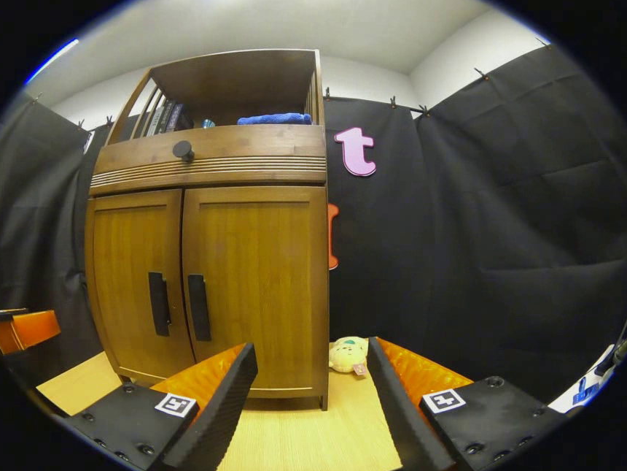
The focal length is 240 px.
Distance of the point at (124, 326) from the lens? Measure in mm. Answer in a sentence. Relative to the camera, the point at (124, 326) sits at a depth of 365 mm.
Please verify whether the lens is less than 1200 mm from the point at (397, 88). no
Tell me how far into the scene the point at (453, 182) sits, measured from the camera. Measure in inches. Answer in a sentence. The point at (453, 182) lies at roughly 40.0 in from the camera.
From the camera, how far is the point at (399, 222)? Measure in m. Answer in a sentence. The camera sees the point at (399, 222) at a depth of 1.125 m.
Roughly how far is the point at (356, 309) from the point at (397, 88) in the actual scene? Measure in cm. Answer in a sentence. A straight line from the point at (356, 309) to the point at (397, 88) would be 238.7 cm long.
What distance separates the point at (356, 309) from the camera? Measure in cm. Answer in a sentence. The point at (356, 309) has a depth from the camera of 107.2 cm.
